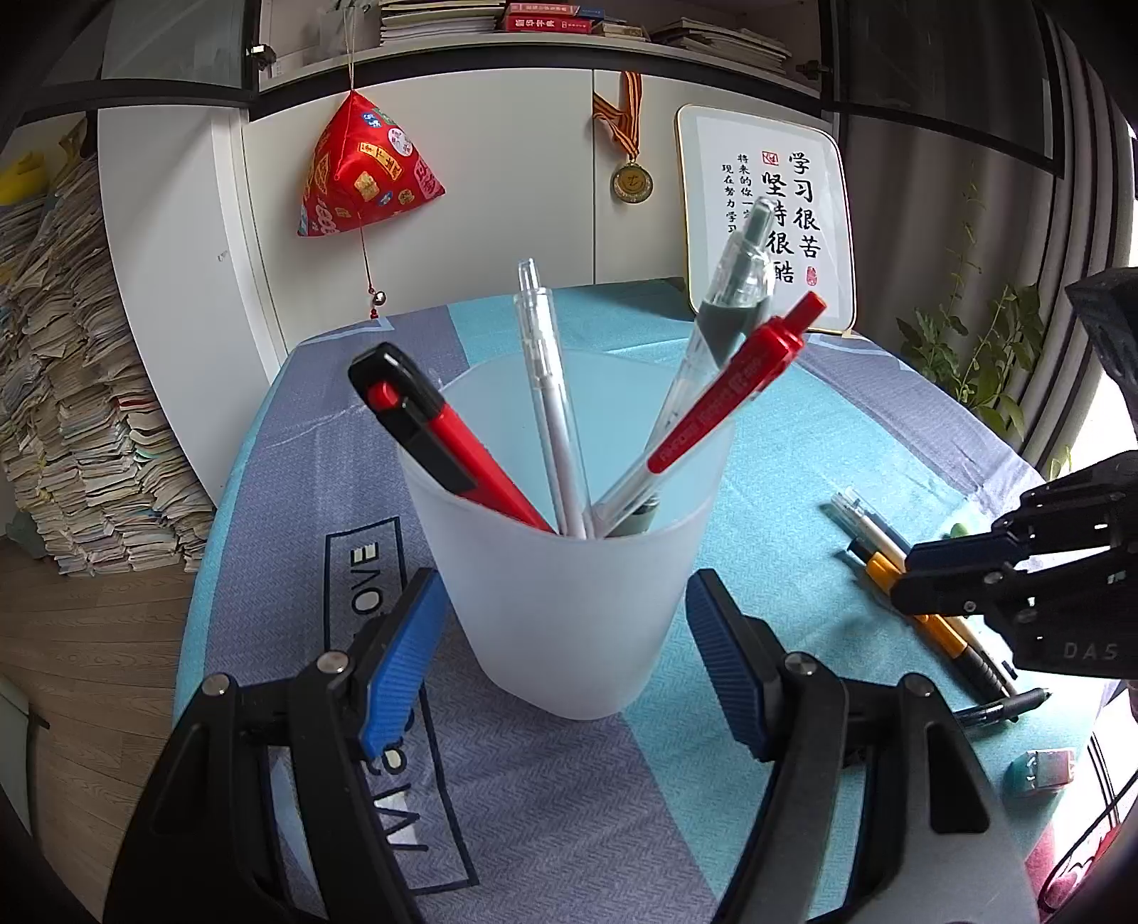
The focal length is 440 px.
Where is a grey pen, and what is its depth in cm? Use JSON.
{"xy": [726, 335], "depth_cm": 8.4}
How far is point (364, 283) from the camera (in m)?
0.554
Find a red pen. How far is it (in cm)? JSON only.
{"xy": [726, 391], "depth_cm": 8.0}
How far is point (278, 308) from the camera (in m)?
0.526
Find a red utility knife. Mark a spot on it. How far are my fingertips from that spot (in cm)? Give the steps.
Where the fingertips would meet: pixel (571, 578), depth ≈ 13.1 cm
Red utility knife: pixel (442, 441), depth ≈ 8.3 cm
Forward = object depth - fingertip depth = 8.3 - 13.1 = -4.8 cm
Right of the fingertips ≈ -2.5 cm
Down from the fingertips ≈ -3.9 cm
Total distance = √(forward² + right² + down²) = √((-4.8)² + (-2.5)² + (-3.9)²) = 6.7 cm
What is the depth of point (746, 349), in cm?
7.5
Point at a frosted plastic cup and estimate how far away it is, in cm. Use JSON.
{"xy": [570, 591], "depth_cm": 8.0}
